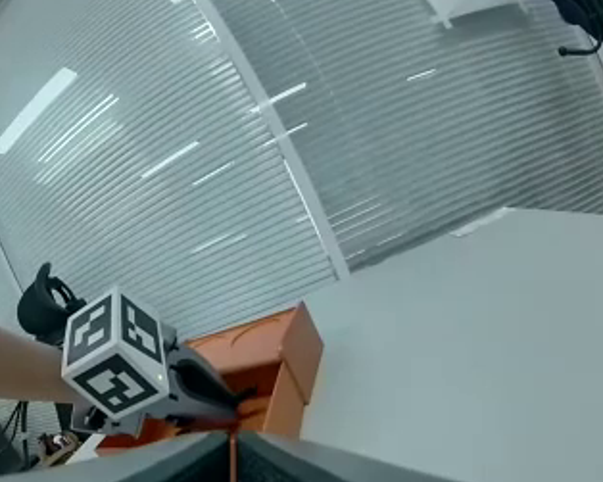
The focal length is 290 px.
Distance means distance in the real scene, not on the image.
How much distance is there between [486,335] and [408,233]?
1.620 ft

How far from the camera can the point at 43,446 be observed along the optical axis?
50.1 centimetres

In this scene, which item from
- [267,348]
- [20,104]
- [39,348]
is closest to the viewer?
[39,348]

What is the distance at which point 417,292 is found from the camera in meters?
0.493

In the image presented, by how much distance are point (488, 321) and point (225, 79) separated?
774 mm

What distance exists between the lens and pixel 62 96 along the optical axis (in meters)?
0.703

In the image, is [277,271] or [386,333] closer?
[386,333]

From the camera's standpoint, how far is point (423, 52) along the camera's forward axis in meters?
0.723

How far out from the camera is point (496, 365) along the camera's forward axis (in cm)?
25.3

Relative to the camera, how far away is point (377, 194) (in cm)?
76.7

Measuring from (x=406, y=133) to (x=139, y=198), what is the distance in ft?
2.441

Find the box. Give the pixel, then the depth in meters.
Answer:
(273, 352), 0.329 meters

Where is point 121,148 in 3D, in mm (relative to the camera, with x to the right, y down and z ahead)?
(-505, -287, 732)

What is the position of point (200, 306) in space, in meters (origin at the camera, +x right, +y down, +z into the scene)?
(-0.289, 0.188, 0.787)

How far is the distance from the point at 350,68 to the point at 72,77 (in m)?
0.838

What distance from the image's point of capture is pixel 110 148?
730 mm

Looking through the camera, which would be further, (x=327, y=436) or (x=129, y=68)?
(x=129, y=68)

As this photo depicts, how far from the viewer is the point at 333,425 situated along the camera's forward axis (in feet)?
0.861
